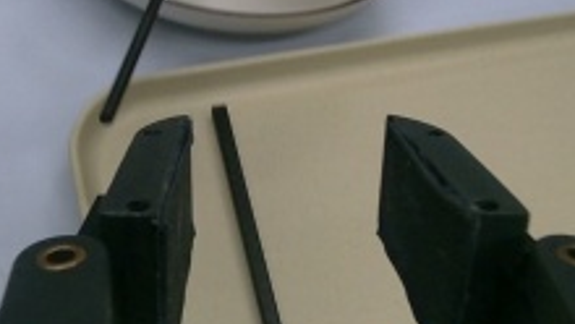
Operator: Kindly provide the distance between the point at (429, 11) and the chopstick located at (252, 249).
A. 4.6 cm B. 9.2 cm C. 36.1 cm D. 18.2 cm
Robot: D.
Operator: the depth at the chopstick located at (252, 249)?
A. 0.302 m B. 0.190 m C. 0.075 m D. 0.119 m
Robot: B.
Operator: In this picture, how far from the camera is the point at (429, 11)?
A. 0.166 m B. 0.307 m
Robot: B.
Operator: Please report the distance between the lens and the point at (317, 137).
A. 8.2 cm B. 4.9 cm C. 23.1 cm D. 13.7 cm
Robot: C.
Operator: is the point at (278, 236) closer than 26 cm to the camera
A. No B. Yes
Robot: B.
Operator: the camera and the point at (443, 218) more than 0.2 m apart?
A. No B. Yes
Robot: A.
